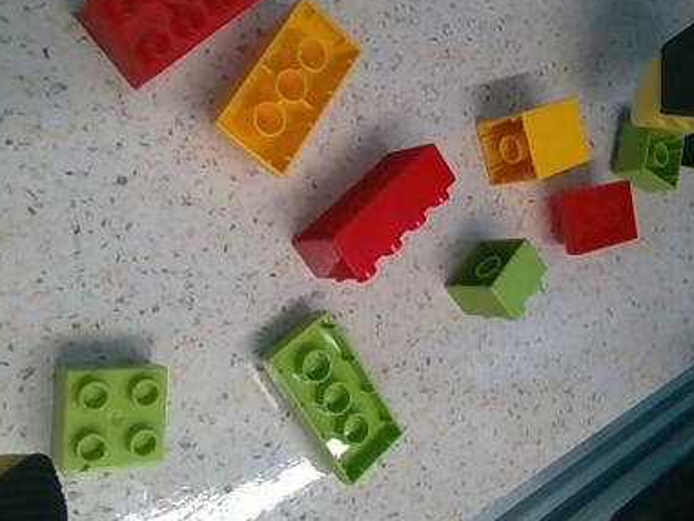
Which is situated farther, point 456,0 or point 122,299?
point 456,0

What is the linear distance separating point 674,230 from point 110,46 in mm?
338

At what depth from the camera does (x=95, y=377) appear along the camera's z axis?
229 millimetres

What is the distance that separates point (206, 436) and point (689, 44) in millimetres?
277

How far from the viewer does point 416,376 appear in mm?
317

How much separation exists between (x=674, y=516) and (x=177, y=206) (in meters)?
0.33

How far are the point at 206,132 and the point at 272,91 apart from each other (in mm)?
30

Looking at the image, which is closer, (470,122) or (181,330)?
(181,330)

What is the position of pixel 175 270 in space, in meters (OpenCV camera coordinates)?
(-0.062, 0.003, 0.261)

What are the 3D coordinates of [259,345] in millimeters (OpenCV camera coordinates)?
(-33, 33, 279)

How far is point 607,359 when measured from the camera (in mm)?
386

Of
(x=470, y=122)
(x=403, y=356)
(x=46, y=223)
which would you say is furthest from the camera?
(x=470, y=122)

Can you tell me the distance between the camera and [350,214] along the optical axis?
0.27 m

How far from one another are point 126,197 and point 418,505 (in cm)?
18.2

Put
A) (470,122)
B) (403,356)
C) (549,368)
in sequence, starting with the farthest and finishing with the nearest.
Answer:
(549,368), (470,122), (403,356)

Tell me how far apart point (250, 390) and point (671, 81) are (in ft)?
0.79

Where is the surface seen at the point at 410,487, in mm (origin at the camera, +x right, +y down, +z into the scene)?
(28, 100, 315)

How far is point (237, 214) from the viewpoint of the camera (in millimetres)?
274

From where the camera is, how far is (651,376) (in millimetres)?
407

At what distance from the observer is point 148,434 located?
0.23m

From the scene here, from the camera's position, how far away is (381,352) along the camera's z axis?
30.8 centimetres

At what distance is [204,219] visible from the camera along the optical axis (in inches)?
10.53

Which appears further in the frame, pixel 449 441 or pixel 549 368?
pixel 549 368
